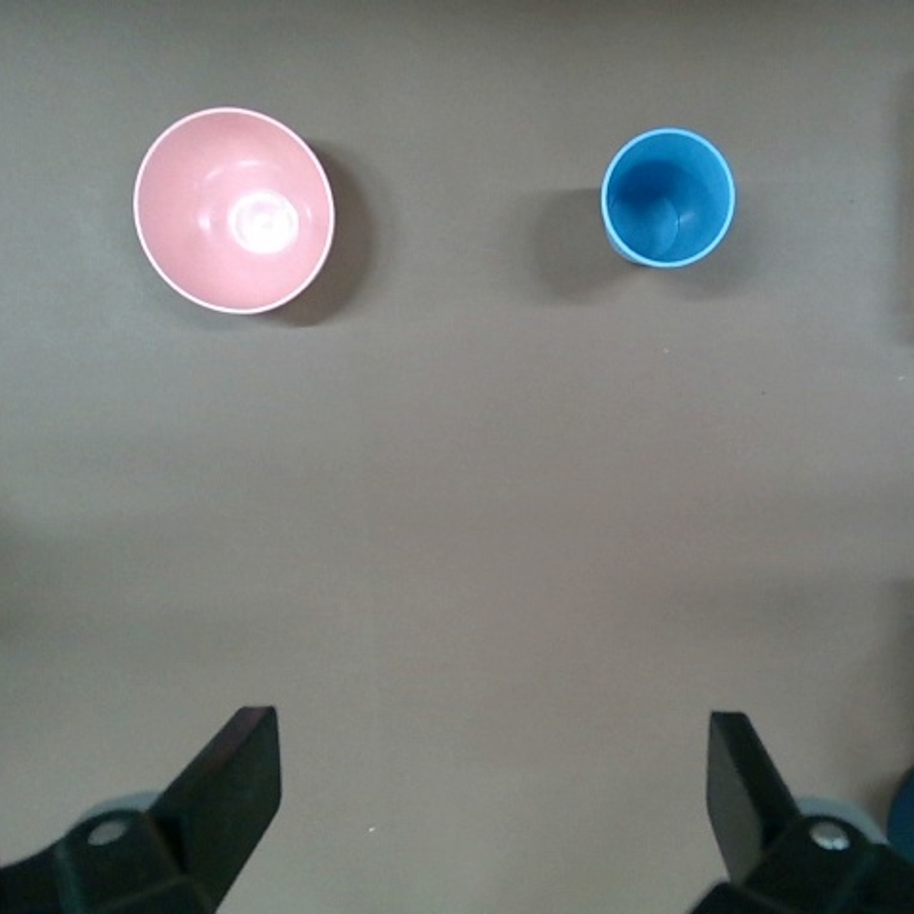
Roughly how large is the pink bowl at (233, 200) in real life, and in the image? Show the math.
Physical size: about 13.7 cm
Edges: (234, 109), (234, 311)
Apparent size = 311 - 109 = 202 px
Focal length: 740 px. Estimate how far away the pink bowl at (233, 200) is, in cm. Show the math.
Distance from the camera = focal length * physical size / apparent size = 740 * 13.7 / 202 = 50.2 cm
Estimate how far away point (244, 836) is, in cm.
13.3
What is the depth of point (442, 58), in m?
0.540
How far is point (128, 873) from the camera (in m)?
0.096
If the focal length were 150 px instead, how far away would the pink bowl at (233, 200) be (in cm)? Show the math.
Distance from the camera = focal length * physical size / apparent size = 150 * 13.7 / 202 = 10.2 cm
